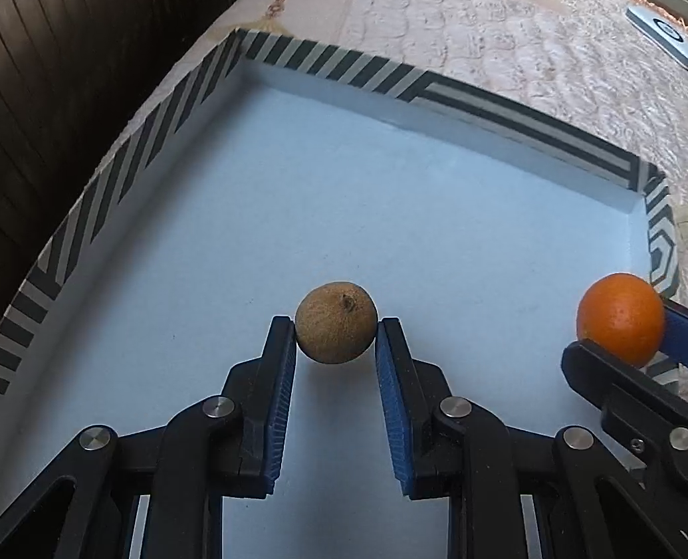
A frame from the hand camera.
3D distance between the round brown fruit at <337, 322> and the shallow striped-rim tray at <179, 113>	0.117 m
distance from camera to the shallow striped-rim tray at <179, 113>	0.157 m
point <268, 282> distance from viewpoint	0.153 m
range point <268, 282> to point <71, 182>	0.254 m
